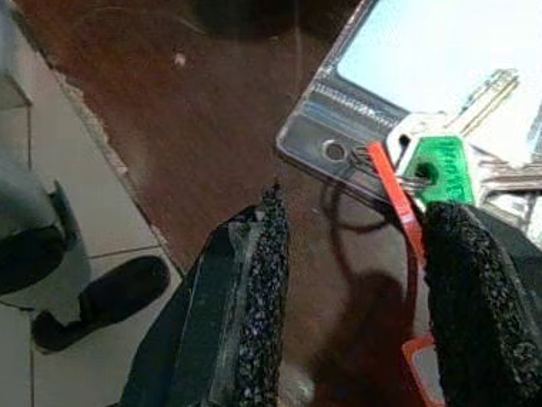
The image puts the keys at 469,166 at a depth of 14 cm.
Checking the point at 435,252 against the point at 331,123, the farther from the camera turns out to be the point at 331,123.
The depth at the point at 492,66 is 15 cm.
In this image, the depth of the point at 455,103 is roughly 15 cm.
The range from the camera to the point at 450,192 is 13 cm.
